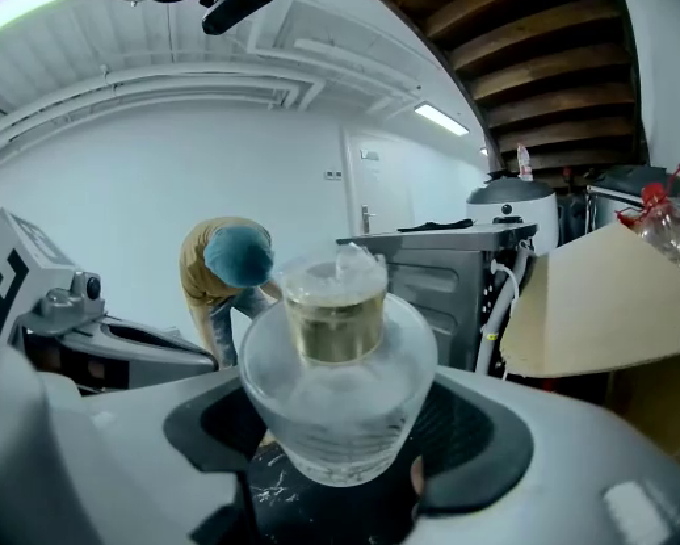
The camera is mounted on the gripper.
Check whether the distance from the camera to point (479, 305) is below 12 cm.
no
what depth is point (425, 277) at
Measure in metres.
0.399 m
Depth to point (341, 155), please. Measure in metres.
2.081 m
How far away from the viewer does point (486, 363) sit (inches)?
12.3 in
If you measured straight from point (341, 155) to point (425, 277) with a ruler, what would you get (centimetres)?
217.2 cm
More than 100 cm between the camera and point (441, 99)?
yes
